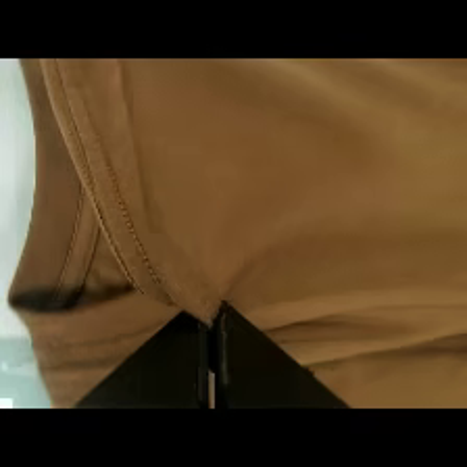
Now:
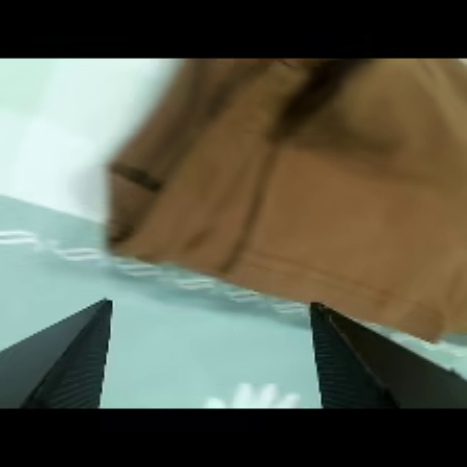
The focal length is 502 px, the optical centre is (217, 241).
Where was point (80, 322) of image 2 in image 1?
on the gripper
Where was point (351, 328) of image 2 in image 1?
on the gripper
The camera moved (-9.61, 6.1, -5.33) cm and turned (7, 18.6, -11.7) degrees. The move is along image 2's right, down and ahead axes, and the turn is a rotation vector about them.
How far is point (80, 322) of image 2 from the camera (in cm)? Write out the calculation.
Same point in image 1: it moves with the camera, so can't triangulate
Estimated depth ≈ 10.1 cm
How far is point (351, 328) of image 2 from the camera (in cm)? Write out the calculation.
Same point in image 1: it moves with the camera, so can't triangulate
Estimated depth ≈ 10.2 cm
